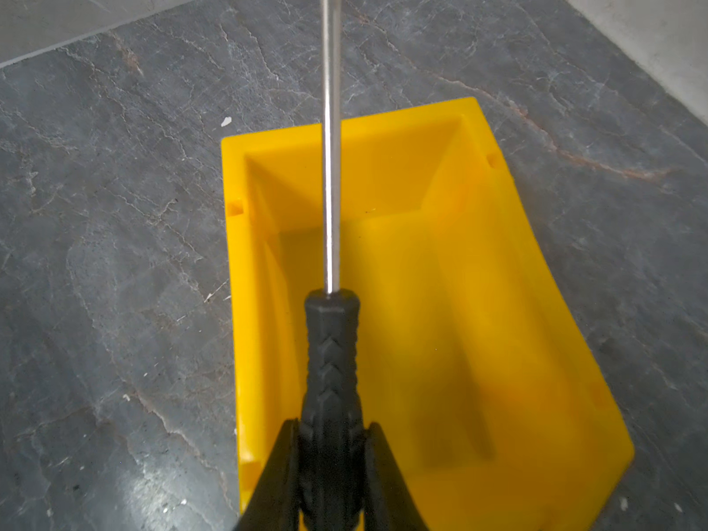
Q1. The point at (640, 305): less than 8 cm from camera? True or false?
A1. false

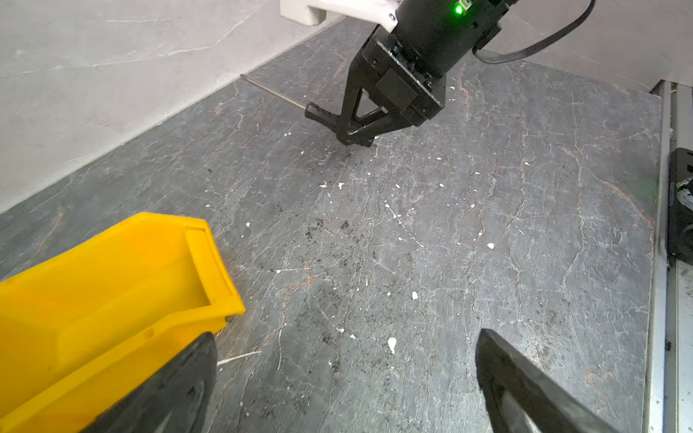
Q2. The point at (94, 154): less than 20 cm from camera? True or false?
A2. false

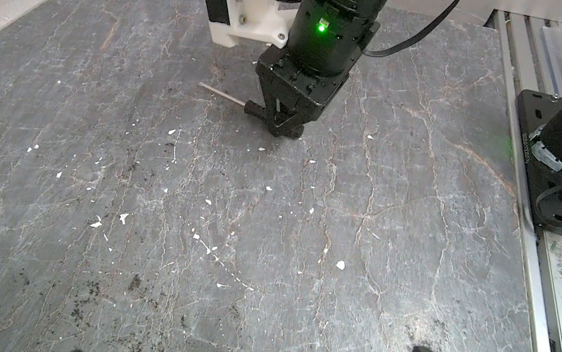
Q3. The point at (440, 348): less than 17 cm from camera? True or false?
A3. false

